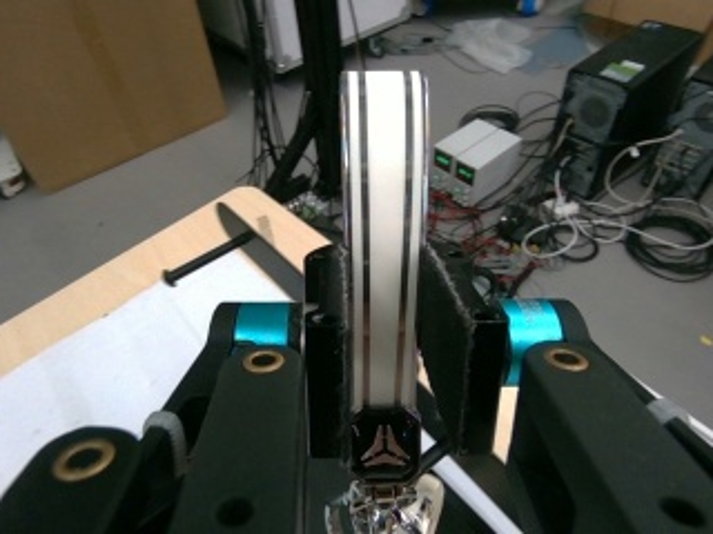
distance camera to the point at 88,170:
1.67 meters
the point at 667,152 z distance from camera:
1.34 meters
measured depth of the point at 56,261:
1.41 meters
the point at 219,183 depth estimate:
1.61 meters
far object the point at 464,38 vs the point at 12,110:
the point at 464,38
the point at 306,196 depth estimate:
1.46 meters
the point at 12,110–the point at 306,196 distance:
0.94 meters
